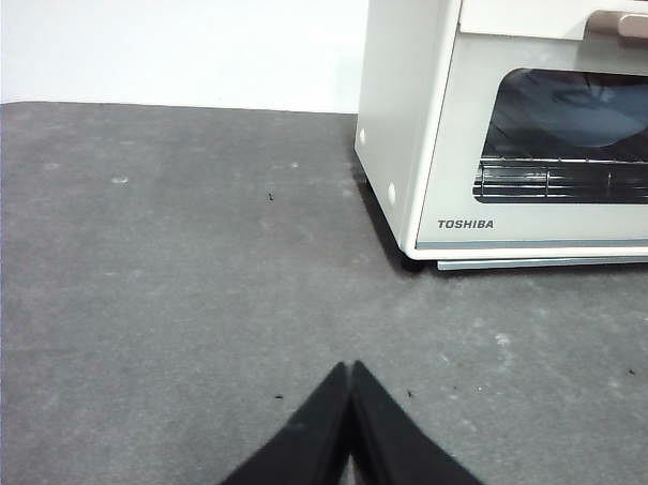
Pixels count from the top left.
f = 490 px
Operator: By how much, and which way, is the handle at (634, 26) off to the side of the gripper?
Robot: Right 6 inches
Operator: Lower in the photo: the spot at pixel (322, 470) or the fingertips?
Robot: The spot at pixel (322, 470)
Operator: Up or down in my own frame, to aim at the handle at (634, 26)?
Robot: Up
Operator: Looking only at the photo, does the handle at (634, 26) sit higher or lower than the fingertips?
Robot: Higher
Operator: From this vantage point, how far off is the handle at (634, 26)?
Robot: About 10 inches
